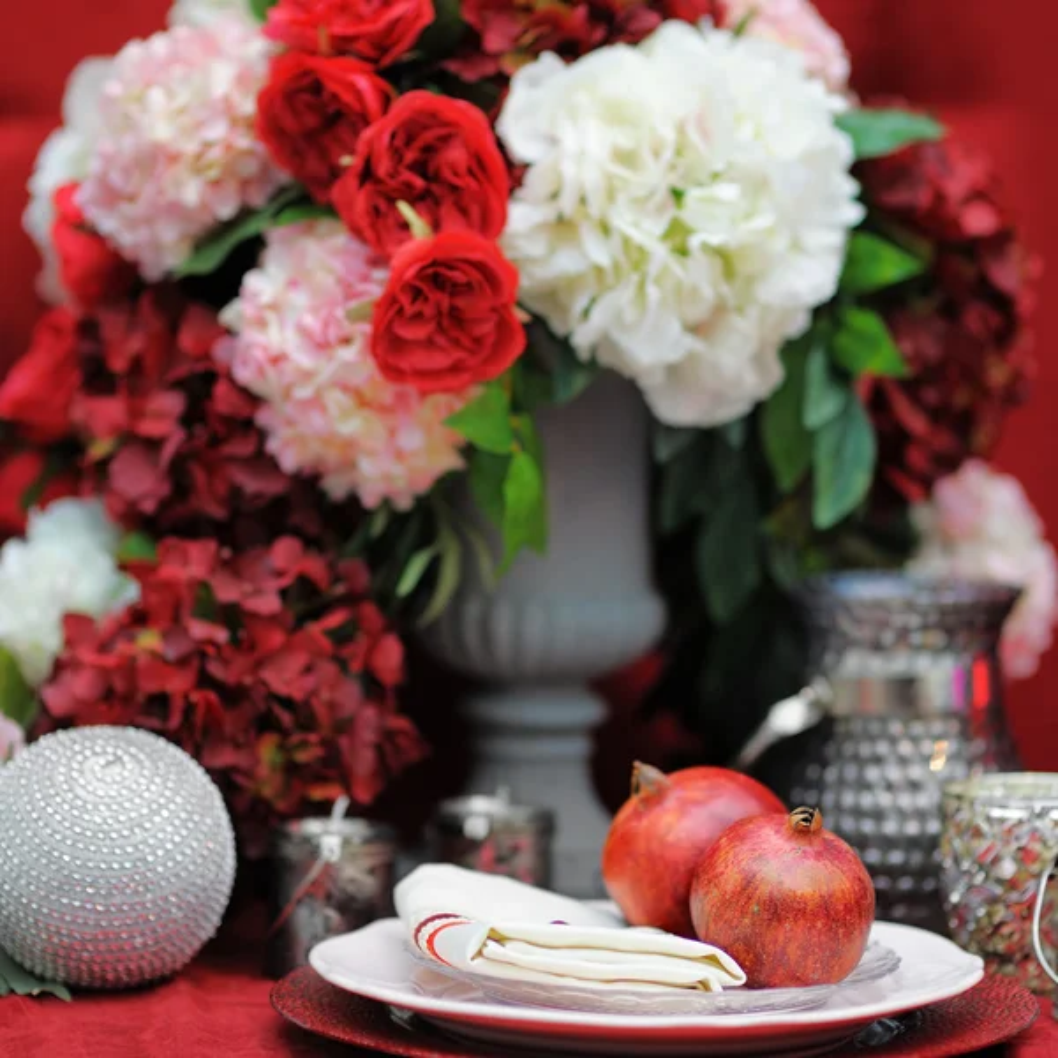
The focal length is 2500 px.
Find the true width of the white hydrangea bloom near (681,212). ~18.3 cm
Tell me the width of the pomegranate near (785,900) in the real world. ~7.7 cm
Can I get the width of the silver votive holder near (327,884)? ~6.2 cm
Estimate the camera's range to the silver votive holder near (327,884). ~121.5 cm
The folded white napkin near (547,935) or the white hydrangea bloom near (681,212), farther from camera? the white hydrangea bloom
